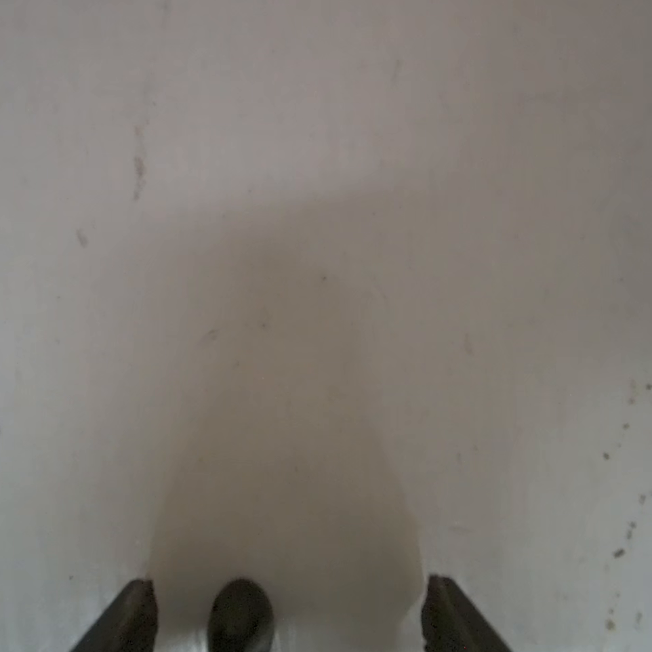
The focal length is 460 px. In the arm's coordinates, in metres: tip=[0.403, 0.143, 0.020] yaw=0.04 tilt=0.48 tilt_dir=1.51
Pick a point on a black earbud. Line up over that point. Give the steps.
Black earbud: at (238, 628)
Where the gripper would land: (284, 585)
Error right in the image: about -0.010 m
Error up in the image: about -0.008 m
Image right, in the arm's axes = (cos(yaw), sin(yaw)) = (cos(0.04), sin(0.04)) = (0.999, 0.040)
Image up, in the arm's axes = (-sin(yaw), cos(yaw)) = (-0.040, 0.999)
Move = error right * image right + error up * image up = -0.010 * (0.999, 0.040) + (-0.008) * (-0.040, 0.999) = (-0.010, -0.008) m
New position = tip + move = (0.403, 0.143) + (-0.010, -0.008) = (0.393, 0.135) m
Distance to move = sqrt((-0.010)^2 + (-0.008)^2) = 0.013 m
Already lined up (within 0.02 m)? 0.013 < 0.02, so yes
